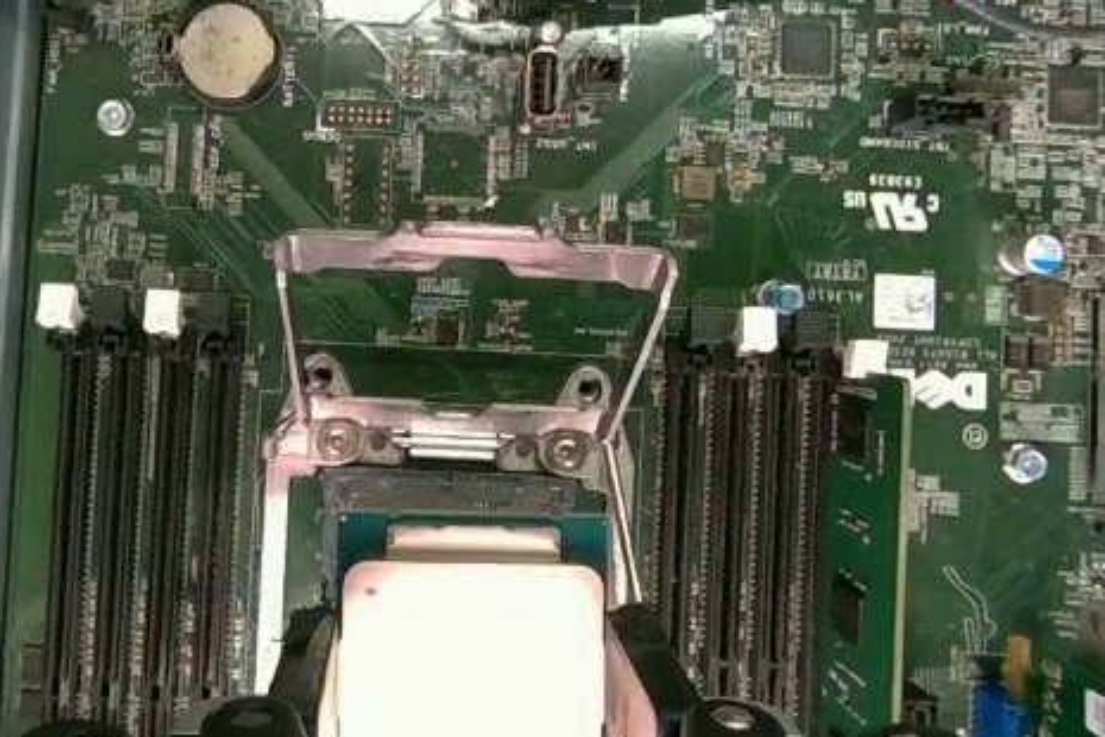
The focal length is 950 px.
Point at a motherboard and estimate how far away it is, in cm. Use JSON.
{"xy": [899, 193], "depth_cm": 19.9}
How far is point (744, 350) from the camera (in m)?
0.18
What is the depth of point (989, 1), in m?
0.20
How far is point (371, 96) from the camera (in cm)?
20.0
